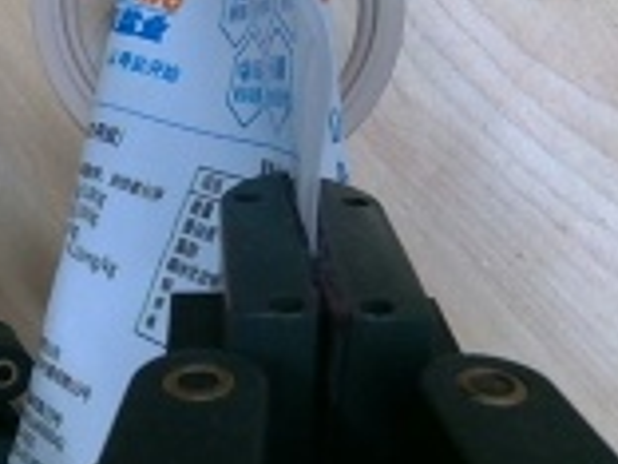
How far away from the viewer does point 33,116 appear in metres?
0.264

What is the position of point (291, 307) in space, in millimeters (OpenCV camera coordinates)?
(-2, 7, 84)

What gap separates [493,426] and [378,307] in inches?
0.71

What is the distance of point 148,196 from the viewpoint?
0.135 m

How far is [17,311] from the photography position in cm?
26.3

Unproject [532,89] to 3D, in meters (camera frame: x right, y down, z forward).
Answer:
(0.072, -0.047, 0.290)

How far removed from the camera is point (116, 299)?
0.135 m

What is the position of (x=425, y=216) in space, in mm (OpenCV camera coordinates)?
(37, -5, 284)

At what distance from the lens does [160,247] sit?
0.440 ft

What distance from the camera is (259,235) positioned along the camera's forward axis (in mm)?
97

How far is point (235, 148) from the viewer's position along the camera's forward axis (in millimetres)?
133

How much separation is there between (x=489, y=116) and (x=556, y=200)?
1.38 inches

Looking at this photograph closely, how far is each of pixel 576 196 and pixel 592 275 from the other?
0.087 feet

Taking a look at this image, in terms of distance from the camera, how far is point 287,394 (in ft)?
0.271

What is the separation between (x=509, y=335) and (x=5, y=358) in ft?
0.625

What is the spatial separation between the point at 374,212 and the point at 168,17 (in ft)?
0.167

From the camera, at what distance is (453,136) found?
28.5 centimetres
